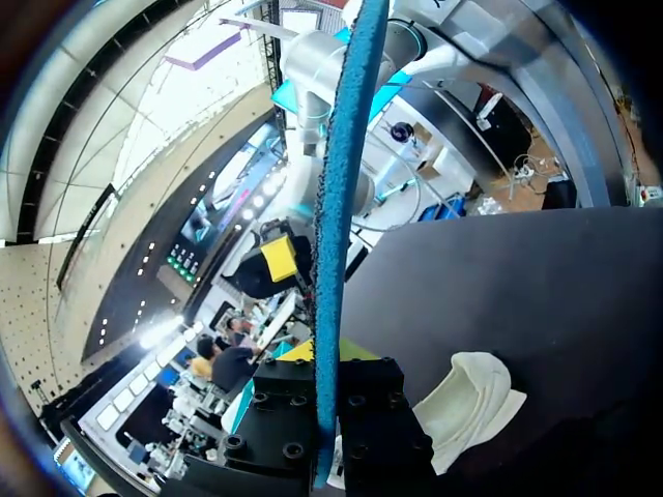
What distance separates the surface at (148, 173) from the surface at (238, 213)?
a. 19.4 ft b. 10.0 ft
b
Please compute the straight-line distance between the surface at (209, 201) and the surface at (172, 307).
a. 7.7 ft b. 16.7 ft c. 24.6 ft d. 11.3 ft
d
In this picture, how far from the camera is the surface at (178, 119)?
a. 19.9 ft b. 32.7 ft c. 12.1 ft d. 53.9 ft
c
